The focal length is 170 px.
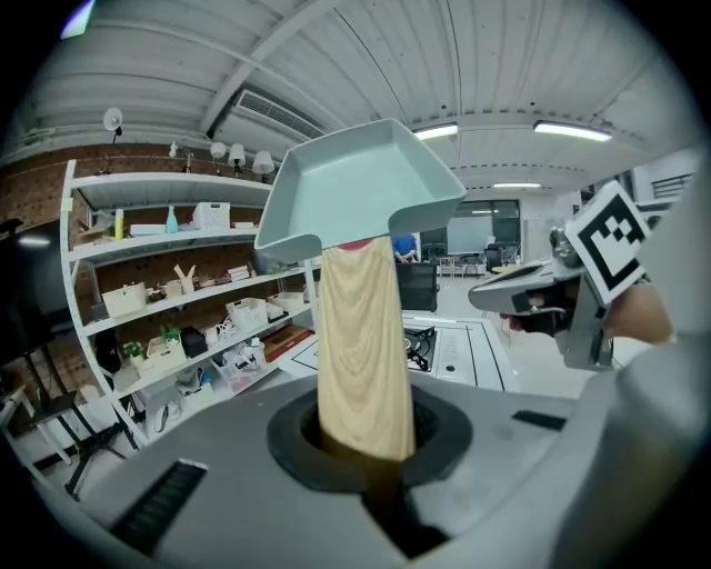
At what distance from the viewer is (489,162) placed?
2504 millimetres

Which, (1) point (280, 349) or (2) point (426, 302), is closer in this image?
(1) point (280, 349)

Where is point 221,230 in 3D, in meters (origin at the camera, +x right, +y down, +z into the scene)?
(-1.026, -0.406, 1.032)

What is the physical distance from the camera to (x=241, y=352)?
3.891ft

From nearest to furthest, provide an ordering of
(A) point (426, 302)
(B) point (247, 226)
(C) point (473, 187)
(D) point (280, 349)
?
1. (B) point (247, 226)
2. (D) point (280, 349)
3. (A) point (426, 302)
4. (C) point (473, 187)

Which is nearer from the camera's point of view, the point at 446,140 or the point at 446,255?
the point at 446,140

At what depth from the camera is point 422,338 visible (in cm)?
52.4

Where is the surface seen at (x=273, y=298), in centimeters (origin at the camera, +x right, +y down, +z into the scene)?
(-93.3, 15.7, 175.1)

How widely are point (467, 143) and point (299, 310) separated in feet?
12.043

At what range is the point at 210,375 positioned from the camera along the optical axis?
3.146 ft

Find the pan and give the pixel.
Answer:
(357, 183)

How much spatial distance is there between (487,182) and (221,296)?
6.118 meters

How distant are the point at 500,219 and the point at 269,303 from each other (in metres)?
6.420

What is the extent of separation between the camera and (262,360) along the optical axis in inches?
50.71

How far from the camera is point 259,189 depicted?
1284 mm

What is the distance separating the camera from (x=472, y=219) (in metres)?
4.650

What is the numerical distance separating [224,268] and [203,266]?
0.238 m

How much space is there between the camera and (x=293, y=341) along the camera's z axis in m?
1.802
